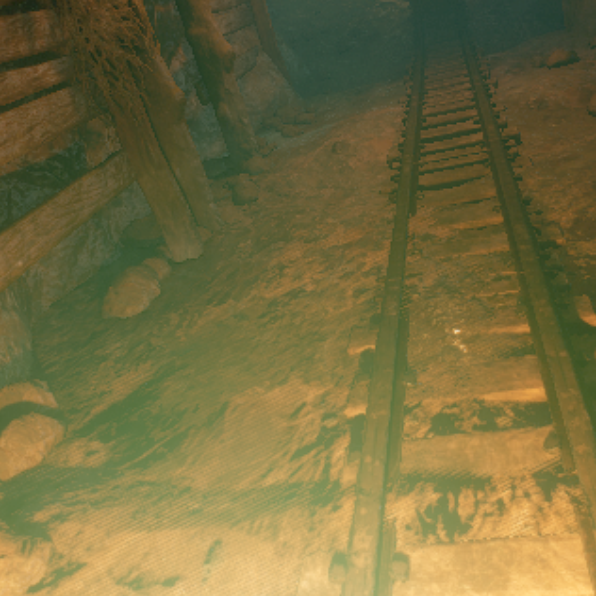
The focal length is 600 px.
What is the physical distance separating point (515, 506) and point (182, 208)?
3.40 meters

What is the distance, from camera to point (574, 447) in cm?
200

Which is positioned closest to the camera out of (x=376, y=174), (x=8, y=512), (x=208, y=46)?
(x=8, y=512)

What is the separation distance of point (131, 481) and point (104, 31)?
292 centimetres

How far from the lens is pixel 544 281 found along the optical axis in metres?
2.81

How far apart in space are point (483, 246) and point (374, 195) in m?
1.42

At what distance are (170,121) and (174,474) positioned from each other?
2940 millimetres

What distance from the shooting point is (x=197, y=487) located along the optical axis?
262 cm

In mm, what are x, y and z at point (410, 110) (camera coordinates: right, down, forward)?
(1198, -2003, 6069)

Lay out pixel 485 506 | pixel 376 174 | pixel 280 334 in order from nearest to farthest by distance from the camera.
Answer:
pixel 485 506, pixel 280 334, pixel 376 174

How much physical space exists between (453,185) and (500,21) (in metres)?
6.36

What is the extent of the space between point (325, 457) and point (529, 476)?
0.79 m

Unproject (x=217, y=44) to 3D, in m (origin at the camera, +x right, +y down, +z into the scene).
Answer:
(-0.80, -2.58, 5.87)

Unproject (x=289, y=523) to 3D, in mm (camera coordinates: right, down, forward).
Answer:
(-12, 749, 2239)

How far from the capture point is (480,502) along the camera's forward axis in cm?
205

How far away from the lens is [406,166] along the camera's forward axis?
4.66 m

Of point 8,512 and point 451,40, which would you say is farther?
point 451,40

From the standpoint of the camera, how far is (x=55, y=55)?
13.1 feet

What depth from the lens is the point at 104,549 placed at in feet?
7.89

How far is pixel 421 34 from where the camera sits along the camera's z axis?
30.9 ft

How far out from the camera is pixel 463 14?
31.6ft

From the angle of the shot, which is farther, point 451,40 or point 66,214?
point 451,40

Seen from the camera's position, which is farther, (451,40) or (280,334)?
(451,40)
